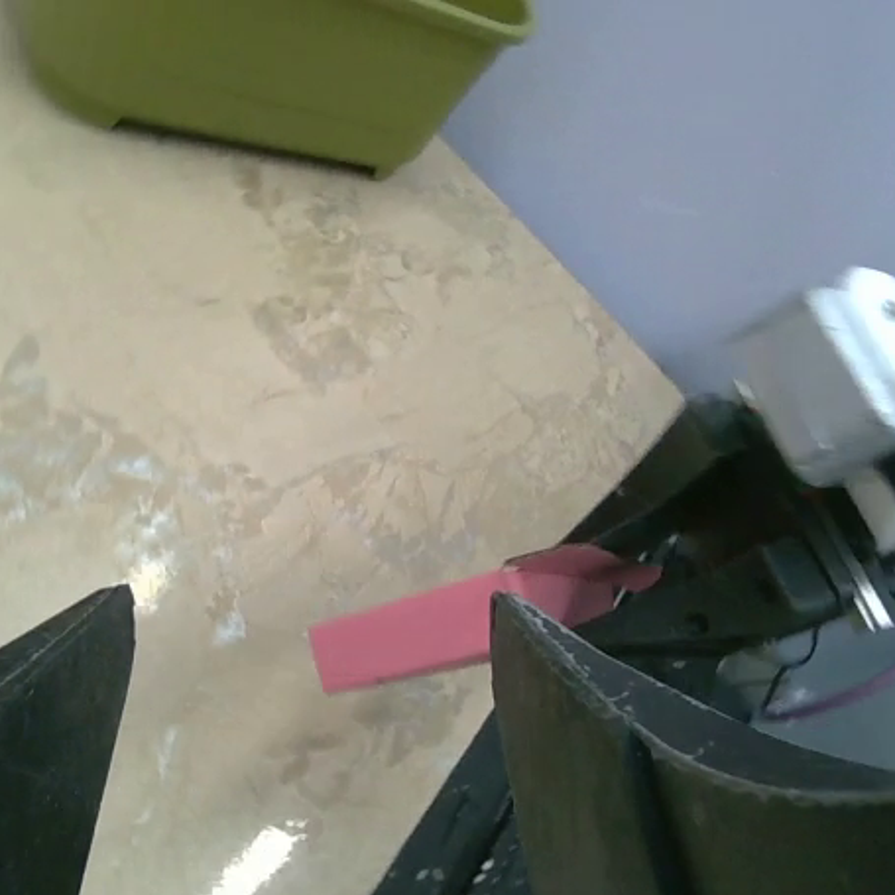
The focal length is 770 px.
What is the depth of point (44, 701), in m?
0.102
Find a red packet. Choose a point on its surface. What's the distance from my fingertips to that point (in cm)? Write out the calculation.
Where the fingertips would meet: at (308, 605), depth: about 14.8 cm
Red packet: at (437, 630), depth: about 25.9 cm
Ahead = object depth - fingertip depth = 25.9 - 14.8 = 11.1 cm
Right of the fingertips: about 3.7 cm
Down from the fingertips: about 2.7 cm
Distance = sqrt(ahead^2 + right^2 + down^2) = sqrt(11.1^2 + 3.7^2 + 2.7^2) = 12.0 cm
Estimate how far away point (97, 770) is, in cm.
12.5
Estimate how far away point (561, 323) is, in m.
0.718
